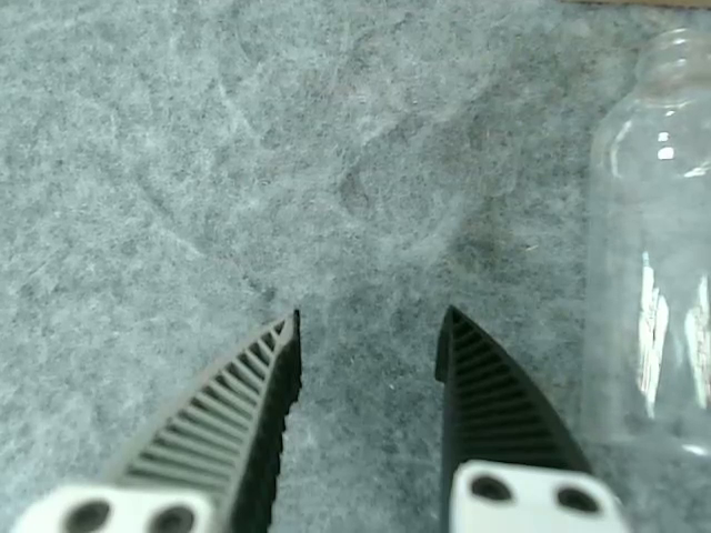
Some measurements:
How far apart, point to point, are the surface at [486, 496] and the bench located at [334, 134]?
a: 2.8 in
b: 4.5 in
b
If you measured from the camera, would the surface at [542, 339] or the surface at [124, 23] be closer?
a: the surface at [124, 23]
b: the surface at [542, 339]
b
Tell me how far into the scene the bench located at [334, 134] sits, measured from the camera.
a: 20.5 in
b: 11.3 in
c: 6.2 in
c
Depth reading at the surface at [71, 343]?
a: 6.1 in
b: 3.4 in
a
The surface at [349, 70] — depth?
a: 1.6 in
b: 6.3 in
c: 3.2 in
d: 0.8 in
b
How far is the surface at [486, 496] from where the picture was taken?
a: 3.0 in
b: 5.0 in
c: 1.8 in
a
